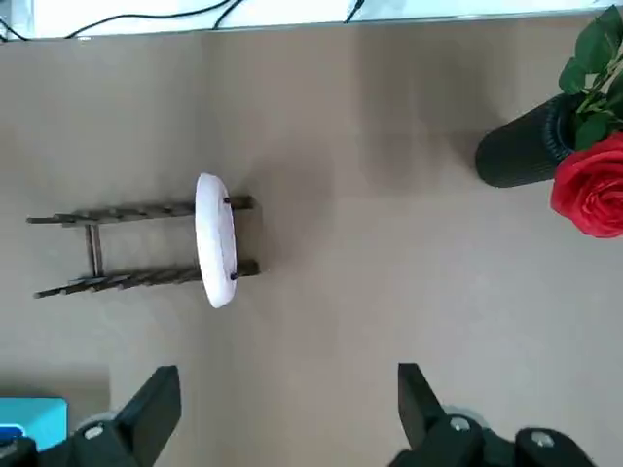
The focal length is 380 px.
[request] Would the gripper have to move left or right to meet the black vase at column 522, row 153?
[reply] right
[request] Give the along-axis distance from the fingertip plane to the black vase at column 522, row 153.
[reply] around 33.5 centimetres
